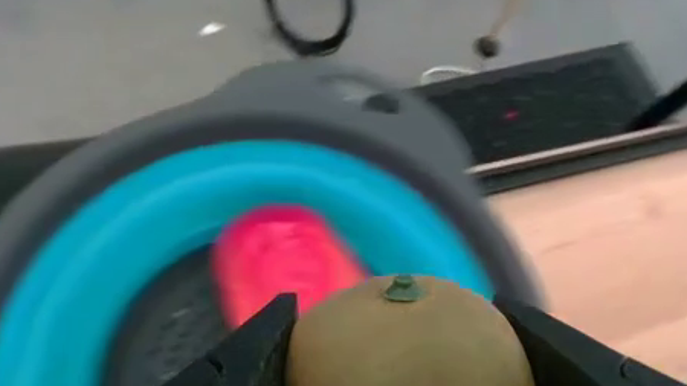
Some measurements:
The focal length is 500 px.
Of the blue bowl located at (61,313) and point (209,66), the more remote from the camera is point (209,66).
Of point (458,237) and point (222,64), the more remote from the camera is point (222,64).
Of point (686,102) and point (339,258), the more remote from the camera is point (686,102).
Of point (379,63) and point (434,331), the more remote from the camera is point (379,63).
The distance from point (458,237) to the blue bowl located at (61,313) is 152mm.
